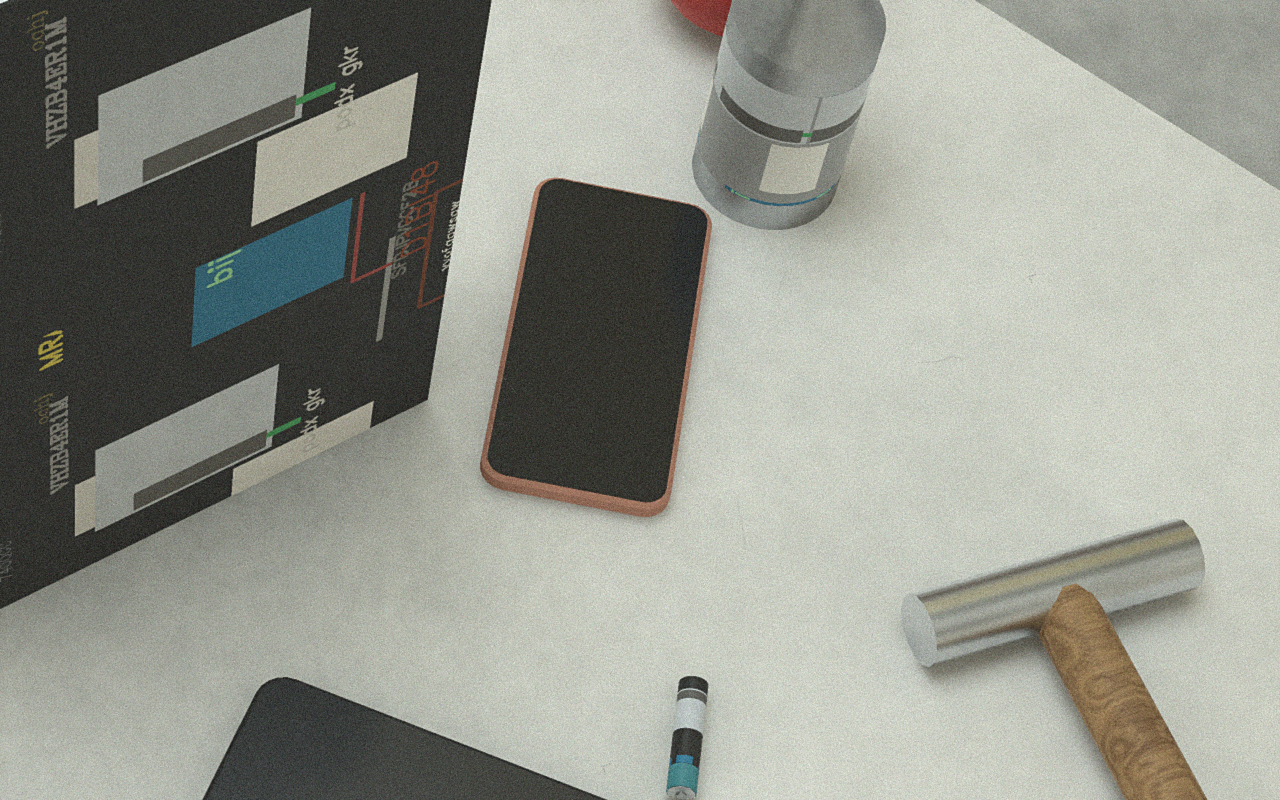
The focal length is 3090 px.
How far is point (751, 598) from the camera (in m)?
1.108
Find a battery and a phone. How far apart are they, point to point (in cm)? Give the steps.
Battery: pixel (687, 738), depth ~ 105.9 cm
Phone: pixel (598, 348), depth ~ 115.2 cm
Offset in the image plane ~ 13.9 cm
Depth offset = 115.2 - 105.9 = 9.3 cm
Distance = sqrt(offset in the image plane**2 + depth offset**2) = sqrt(13.9**2 + 9.3**2) = 16.7 cm
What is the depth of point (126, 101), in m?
0.885
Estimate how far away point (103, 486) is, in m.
1.040
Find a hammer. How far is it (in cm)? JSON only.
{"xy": [1078, 638], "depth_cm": 109.0}
